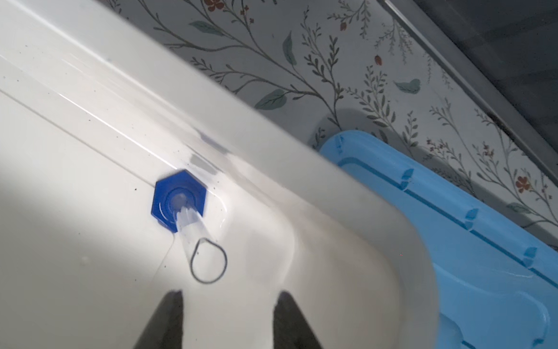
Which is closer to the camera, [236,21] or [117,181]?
[117,181]

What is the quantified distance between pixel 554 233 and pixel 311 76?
0.295m

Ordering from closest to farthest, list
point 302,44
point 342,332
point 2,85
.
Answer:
point 342,332 → point 2,85 → point 302,44

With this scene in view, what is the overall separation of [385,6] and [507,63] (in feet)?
0.439

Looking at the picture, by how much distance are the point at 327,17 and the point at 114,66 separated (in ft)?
0.801

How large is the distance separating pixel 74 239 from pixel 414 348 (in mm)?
218

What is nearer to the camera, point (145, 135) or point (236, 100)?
point (236, 100)

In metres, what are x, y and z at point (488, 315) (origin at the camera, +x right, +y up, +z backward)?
(0.188, -0.117, -0.350)

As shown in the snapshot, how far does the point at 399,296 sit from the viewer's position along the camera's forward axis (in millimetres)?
114

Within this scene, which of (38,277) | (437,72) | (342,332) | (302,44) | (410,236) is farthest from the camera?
(437,72)

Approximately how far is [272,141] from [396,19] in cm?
27.2

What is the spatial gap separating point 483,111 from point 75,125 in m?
0.379

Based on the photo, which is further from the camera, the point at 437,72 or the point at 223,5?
the point at 437,72

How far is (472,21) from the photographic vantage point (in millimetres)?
321

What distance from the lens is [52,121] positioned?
0.686 ft

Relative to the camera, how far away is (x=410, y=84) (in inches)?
12.31

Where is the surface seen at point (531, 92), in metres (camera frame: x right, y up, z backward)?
(0.247, 0.081, -0.354)

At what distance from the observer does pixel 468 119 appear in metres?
0.337

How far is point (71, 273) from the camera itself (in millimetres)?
224

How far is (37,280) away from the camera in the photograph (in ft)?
0.709

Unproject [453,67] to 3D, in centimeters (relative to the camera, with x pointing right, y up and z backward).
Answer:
(17.0, 10.2, -33.8)

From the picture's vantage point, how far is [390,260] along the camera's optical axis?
0.110 meters

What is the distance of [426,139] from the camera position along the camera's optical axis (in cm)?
32.3
